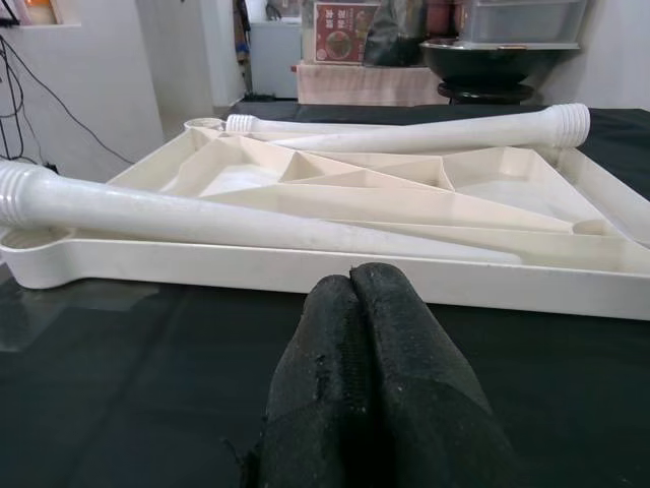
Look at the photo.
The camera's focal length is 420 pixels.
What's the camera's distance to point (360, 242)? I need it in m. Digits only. 0.229
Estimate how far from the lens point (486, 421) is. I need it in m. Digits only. 0.059
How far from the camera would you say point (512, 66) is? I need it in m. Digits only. 0.962
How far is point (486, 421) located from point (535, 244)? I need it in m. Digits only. 0.206
